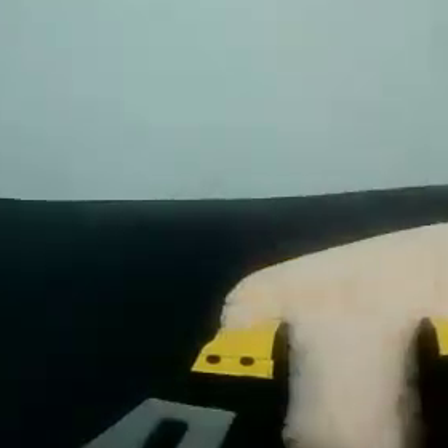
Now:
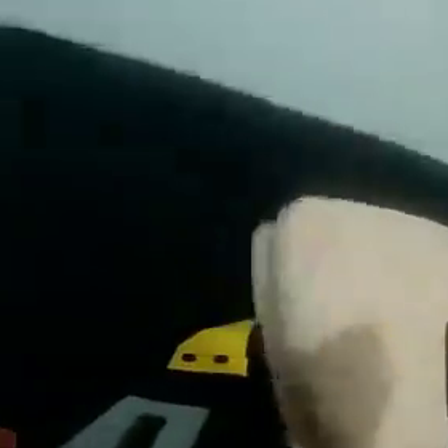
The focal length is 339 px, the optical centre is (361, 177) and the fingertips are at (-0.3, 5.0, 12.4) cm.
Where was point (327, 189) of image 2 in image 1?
[309, 248]
